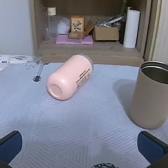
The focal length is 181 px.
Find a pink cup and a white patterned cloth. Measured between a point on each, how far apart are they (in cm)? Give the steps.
Pink cup: pixel (69, 78), depth: about 34.9 cm
White patterned cloth: pixel (75, 120), depth: about 32.4 cm
Gap in the image plane: about 7.9 cm
Depth gap = 34.9 - 32.4 = 2.5 cm
Total distance = sqrt(gap in the image plane^2 + depth gap^2) = sqrt(7.9^2 + 2.5^2) = 8.3 cm
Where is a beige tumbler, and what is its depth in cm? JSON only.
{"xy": [155, 95], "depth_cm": 25.7}
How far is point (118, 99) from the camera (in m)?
0.374
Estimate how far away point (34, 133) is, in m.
0.295
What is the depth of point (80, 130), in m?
0.304
